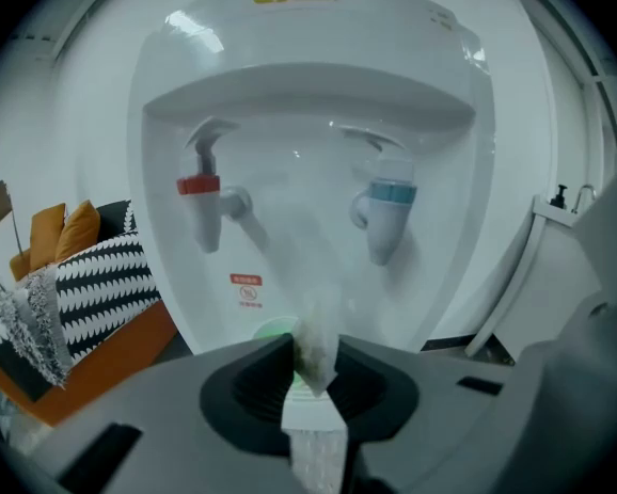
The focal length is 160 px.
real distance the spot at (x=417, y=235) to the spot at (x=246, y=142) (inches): 6
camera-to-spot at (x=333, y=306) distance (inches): 6
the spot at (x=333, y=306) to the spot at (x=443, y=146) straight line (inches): 7
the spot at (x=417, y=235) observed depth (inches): 5
